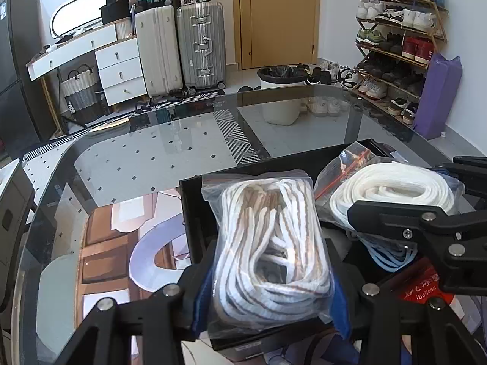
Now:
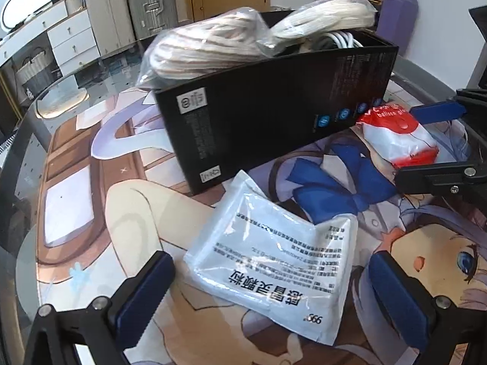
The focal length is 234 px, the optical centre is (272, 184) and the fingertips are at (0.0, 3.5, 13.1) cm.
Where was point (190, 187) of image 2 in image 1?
[234, 354]
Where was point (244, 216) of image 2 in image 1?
out of view
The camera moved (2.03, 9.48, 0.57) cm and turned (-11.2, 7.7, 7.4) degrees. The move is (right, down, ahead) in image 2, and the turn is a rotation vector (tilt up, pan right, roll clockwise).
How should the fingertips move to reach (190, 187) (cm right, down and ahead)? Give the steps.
Same point in image 1: (234, 354)
Lens distortion: too large to triangulate
Depth ≈ 13.6 cm
Right of the camera ≈ -5.0 cm
Down from the camera ≈ 0.2 cm
From the fingertips = (right, down, depth) - fingertips = (-5.0, 0.2, 13.6) - (0.0, 3.5, 13.1) = (-5.0, -3.3, 0.5) cm
Between the fingers? no
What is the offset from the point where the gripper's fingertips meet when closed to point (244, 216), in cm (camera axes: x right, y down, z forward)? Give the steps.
Same point in image 1: out of view, so can't triangulate
Depth ≈ 11.6 cm
Right of the camera = (x - centre x) × depth / focal length = (244 - 272) × 11.6 / 234 = -1.4 cm
Down from the camera = (y - centre y) × depth / focal length = (216 - 184) × 11.6 / 234 = 1.6 cm
From the fingertips = (right, down, depth) - fingertips = (-1.4, 1.6, 11.6) - (0.0, 3.5, 13.1) = (-1.4, -1.9, -1.5) cm
Between the fingers? no
